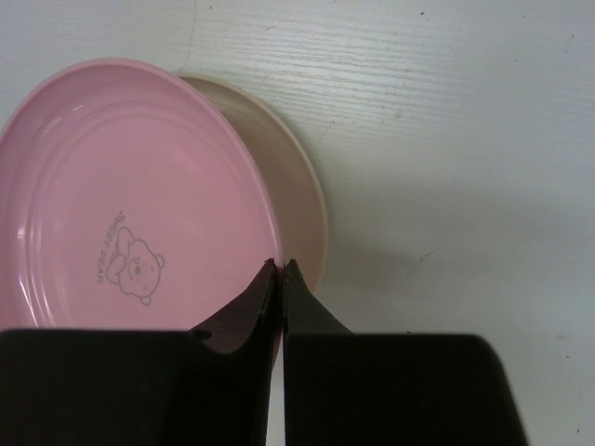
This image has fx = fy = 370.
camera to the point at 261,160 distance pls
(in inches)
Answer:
9.5
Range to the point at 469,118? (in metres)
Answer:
0.217
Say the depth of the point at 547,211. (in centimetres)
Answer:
21.9
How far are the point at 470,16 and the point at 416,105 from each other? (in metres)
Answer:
0.055
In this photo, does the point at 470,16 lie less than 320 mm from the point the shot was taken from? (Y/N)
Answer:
Y.
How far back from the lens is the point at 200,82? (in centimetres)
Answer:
24.4
